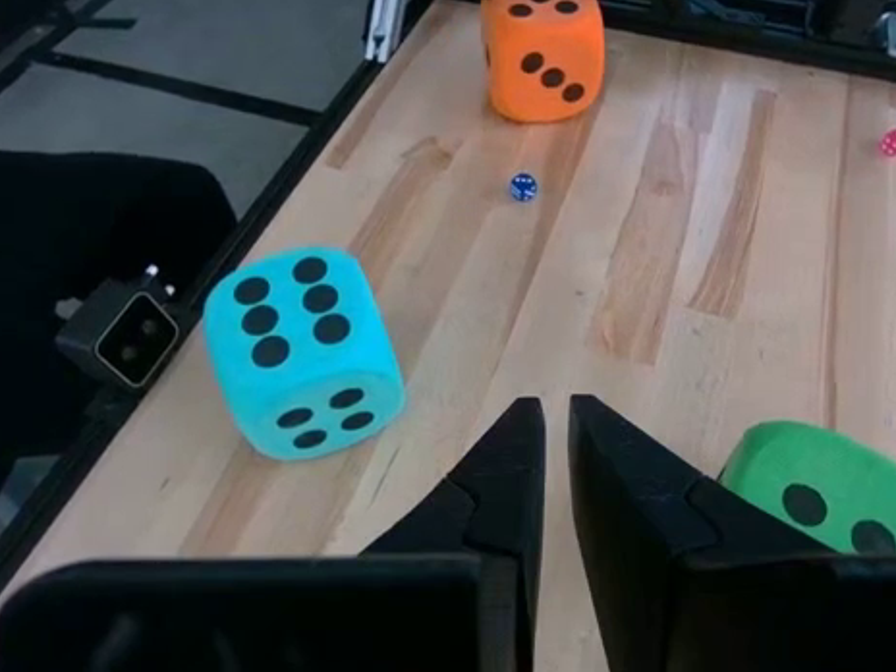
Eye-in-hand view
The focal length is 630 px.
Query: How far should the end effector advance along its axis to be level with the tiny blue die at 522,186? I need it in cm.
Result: Roughly 34.9 cm.
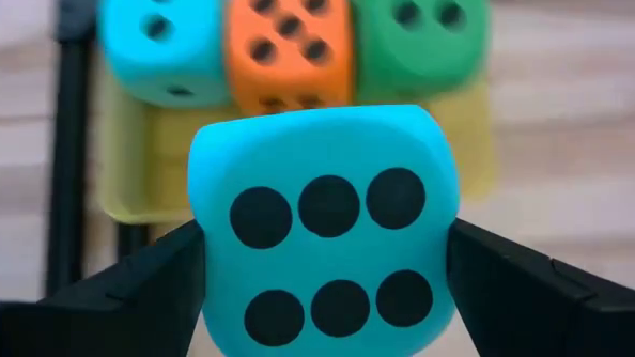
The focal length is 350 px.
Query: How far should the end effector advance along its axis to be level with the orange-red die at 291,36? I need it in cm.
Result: Roughly 13.2 cm.
